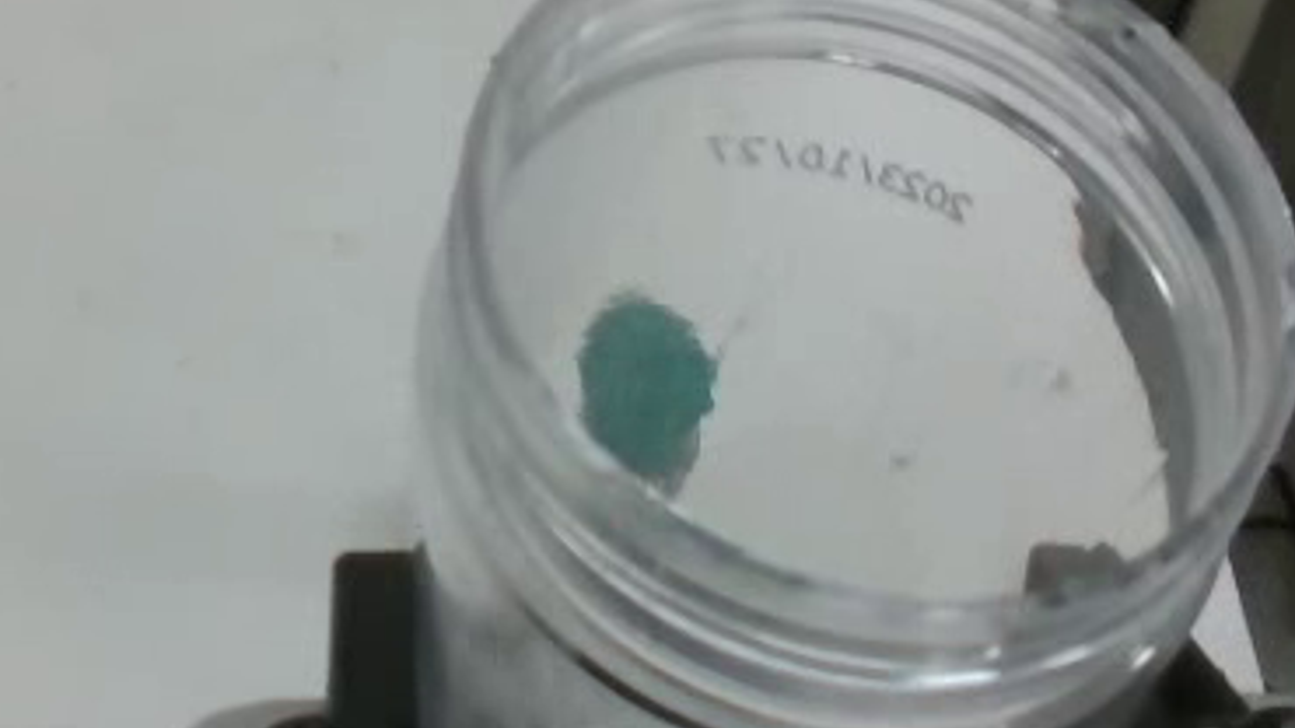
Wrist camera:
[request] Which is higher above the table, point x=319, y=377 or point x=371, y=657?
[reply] point x=371, y=657
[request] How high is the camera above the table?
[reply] 51.6 cm
